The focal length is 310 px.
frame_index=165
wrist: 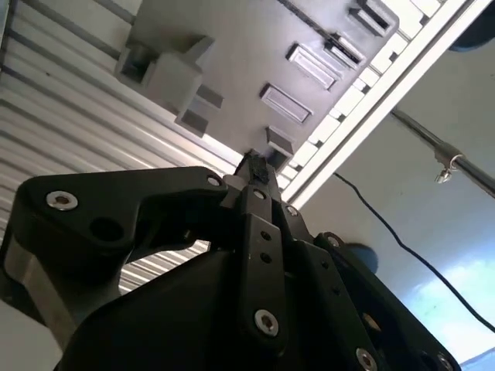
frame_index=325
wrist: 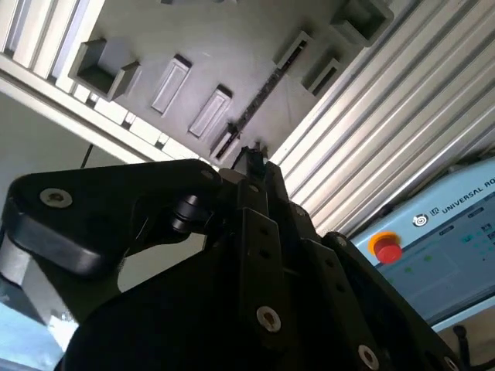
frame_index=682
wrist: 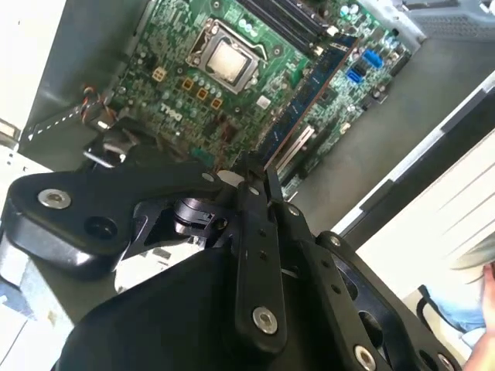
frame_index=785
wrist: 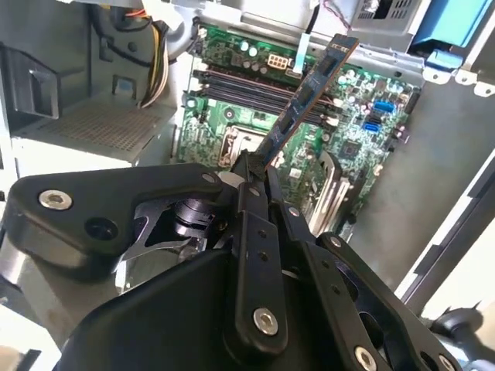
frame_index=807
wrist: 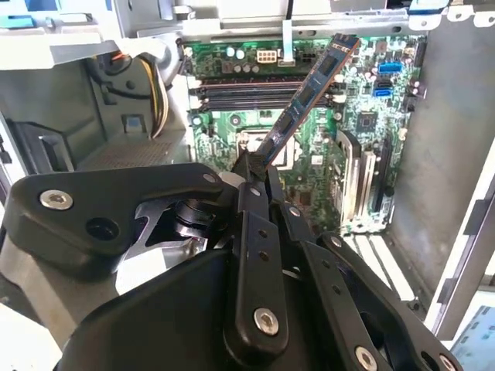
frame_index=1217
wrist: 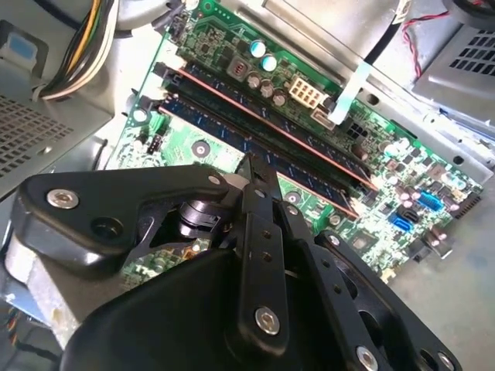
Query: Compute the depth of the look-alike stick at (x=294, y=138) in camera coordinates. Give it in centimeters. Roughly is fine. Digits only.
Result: 17
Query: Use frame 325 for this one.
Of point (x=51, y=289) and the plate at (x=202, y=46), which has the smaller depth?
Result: point (x=51, y=289)
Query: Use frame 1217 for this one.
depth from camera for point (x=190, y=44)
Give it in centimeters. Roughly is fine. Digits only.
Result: 17
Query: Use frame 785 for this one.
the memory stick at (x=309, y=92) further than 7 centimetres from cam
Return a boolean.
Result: True
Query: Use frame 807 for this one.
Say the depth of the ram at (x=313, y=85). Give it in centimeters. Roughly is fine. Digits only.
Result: 14
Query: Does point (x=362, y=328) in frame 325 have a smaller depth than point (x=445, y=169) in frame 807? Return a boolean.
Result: True
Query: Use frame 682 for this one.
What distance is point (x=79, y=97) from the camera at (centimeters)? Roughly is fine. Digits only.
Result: 28
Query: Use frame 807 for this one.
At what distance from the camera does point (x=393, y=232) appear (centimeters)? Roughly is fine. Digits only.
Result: 40
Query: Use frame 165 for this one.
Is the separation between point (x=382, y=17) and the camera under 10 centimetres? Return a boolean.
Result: False
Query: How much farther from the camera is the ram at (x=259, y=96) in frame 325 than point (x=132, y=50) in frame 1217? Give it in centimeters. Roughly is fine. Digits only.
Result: 12
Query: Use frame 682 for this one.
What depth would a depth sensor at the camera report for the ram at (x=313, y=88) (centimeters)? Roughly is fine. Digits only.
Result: 14
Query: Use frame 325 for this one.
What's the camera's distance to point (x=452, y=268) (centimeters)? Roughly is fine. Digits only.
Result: 39
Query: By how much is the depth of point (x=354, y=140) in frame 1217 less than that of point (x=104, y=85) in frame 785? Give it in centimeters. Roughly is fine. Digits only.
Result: 14
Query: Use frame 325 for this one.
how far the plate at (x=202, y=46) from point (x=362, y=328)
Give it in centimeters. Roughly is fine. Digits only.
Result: 27
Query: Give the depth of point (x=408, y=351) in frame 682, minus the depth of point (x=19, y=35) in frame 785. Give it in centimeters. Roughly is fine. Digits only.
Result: -12
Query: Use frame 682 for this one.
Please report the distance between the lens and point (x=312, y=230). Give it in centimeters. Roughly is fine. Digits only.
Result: 32
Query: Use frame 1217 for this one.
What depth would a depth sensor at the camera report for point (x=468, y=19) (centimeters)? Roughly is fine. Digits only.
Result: 14
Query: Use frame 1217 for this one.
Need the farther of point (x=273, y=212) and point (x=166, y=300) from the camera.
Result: point (x=273, y=212)
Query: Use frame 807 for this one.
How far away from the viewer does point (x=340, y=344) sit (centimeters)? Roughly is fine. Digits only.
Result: 6
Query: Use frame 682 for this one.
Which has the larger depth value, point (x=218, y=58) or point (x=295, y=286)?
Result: point (x=218, y=58)
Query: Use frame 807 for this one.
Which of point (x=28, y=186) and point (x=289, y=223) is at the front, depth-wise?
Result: point (x=28, y=186)
